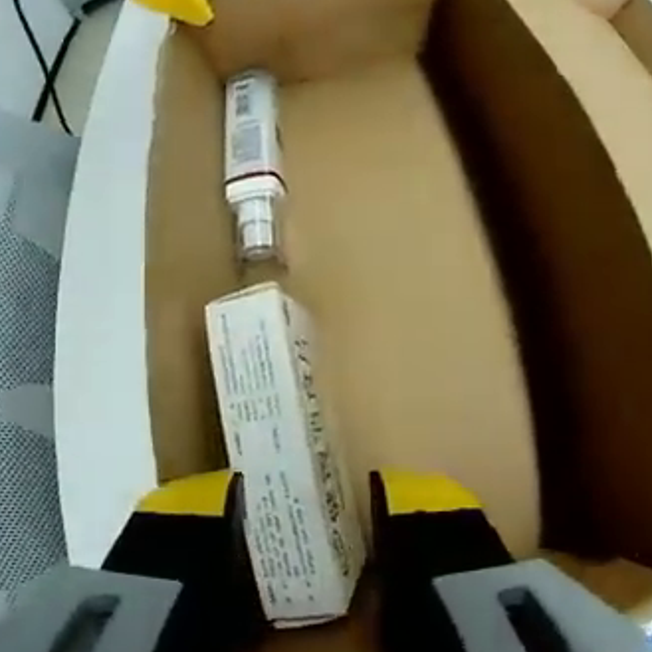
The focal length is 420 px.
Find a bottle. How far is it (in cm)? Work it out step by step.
Pixel: (252, 147)
Edge pixels: (226, 165), (280, 165)
Apparent size = 280 - 226 = 54 px
True size: about 2.7 cm
Depth = focal length * true size / apparent size = 420 * 2.7 / 54 = 21.0 cm
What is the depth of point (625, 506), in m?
0.10
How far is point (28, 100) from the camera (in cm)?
149.1
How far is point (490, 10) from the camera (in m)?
0.14
